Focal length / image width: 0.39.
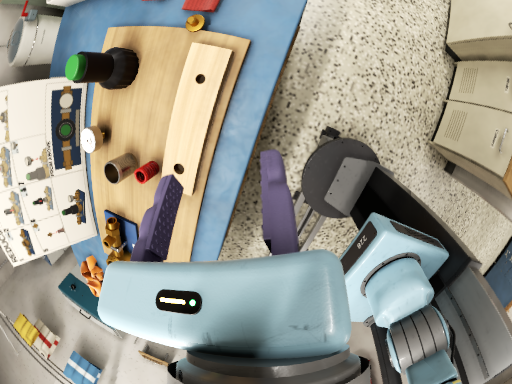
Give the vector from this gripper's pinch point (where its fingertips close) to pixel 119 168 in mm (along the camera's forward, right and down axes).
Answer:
(147, -223, -20)

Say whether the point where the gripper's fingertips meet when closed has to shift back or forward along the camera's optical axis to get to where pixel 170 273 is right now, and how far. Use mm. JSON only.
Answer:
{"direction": "back", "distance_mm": 56}

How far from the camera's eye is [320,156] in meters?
0.875

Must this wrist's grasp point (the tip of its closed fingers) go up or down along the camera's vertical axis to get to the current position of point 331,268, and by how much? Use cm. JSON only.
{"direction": "down", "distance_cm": 4.0}

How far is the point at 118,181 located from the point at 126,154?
0.177 ft

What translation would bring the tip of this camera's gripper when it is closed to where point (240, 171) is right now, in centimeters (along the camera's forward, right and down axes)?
(19.8, -2.9, -1.5)

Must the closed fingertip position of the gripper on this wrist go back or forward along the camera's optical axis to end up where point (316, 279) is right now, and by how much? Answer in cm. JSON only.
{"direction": "back", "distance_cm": 6.9}

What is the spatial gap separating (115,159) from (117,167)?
2.0 cm

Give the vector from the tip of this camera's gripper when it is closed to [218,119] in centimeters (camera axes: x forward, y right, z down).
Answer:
(15.2, -5.8, -8.7)

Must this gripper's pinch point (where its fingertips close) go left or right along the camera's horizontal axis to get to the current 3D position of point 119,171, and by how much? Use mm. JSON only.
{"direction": "left", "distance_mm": 223}

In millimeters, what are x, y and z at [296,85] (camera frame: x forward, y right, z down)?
(959, 221, -582)

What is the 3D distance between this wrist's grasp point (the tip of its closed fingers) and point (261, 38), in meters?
0.224

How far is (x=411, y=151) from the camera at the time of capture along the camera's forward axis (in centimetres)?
102.1

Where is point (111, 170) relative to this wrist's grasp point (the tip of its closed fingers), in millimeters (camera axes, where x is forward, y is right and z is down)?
(166, -259, -20)

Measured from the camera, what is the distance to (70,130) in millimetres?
269

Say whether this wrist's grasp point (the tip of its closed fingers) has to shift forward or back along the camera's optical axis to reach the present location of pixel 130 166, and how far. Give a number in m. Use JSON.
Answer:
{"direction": "forward", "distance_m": 0.173}

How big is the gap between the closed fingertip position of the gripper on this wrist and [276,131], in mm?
1029

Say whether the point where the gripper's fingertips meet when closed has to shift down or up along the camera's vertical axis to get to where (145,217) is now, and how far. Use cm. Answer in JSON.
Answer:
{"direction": "down", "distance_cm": 3.3}

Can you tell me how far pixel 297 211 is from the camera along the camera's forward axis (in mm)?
1257

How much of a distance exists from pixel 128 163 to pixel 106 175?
0.047m
